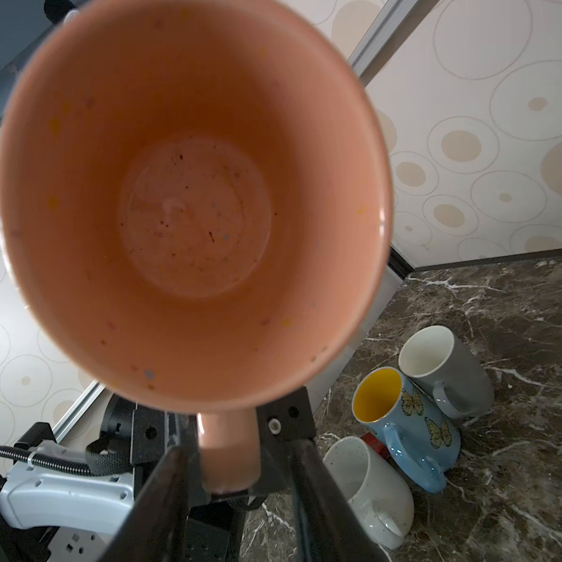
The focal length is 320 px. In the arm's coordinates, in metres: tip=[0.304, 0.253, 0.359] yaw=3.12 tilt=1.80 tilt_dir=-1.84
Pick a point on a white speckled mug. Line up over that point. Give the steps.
White speckled mug: pixel (370, 486)
Going straight down, the gripper lands at: (236, 457)
Offset right in the image ~ -0.050 m, ignoring height (the point only appears right of the landing spot because of the viewpoint)
Offset up in the image ~ 0.256 m, ignoring height (the point only appears below the landing spot because of the viewpoint)
Image right, in the arm's axes = (cos(yaw), sin(yaw)) = (cos(3.12), sin(3.12)) = (-1.000, 0.022)
Image up, in the arm's axes = (-sin(yaw), cos(yaw)) = (-0.022, -1.000)
Move = offset right * image right + offset up * image up = -0.050 * (-1.000, 0.022) + 0.256 * (-0.022, -1.000) = (0.044, -0.257) m
Target = tip + move = (0.304, 0.253) + (0.044, -0.257) = (0.348, -0.004) m
Length of the move = sqrt(0.044**2 + (-0.257)**2) = 0.261 m
Lined up to begin with (within 0.02 m)? 0.261 >= 0.02, so no
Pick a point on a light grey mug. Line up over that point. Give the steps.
Light grey mug: pixel (443, 370)
Going straight down, the gripper lands at: (236, 457)
Offset right in the image ~ 0.107 m
Offset up in the image ~ 0.282 m
Image right, in the arm's axes = (cos(yaw), sin(yaw)) = (cos(3.12), sin(3.12)) = (-1.000, 0.022)
Image up, in the arm's axes = (-sin(yaw), cos(yaw)) = (-0.022, -1.000)
Move = offset right * image right + offset up * image up = 0.107 * (-1.000, 0.022) + 0.282 * (-0.022, -1.000) = (-0.113, -0.280) m
Target = tip + move = (0.304, 0.253) + (-0.113, -0.280) = (0.191, -0.027) m
Length of the move = sqrt((-0.113)**2 + (-0.280)**2) = 0.302 m
Lined up to begin with (within 0.02 m)? 0.302 >= 0.02, so no
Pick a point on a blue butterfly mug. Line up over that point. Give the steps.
Blue butterfly mug: pixel (410, 423)
Going straight down, the gripper lands at: (236, 457)
Offset right in the image ~ 0.034 m
Offset up in the image ~ 0.275 m
Image right, in the arm's axes = (cos(yaw), sin(yaw)) = (cos(3.12), sin(3.12)) = (-1.000, 0.022)
Image up, in the arm's axes = (-sin(yaw), cos(yaw)) = (-0.022, -1.000)
Move = offset right * image right + offset up * image up = 0.034 * (-1.000, 0.022) + 0.275 * (-0.022, -1.000) = (-0.040, -0.274) m
Target = tip + move = (0.304, 0.253) + (-0.040, -0.274) = (0.264, -0.021) m
Length of the move = sqrt((-0.040)**2 + (-0.274)**2) = 0.277 m
Lined up to begin with (within 0.02 m)? 0.277 >= 0.02, so no
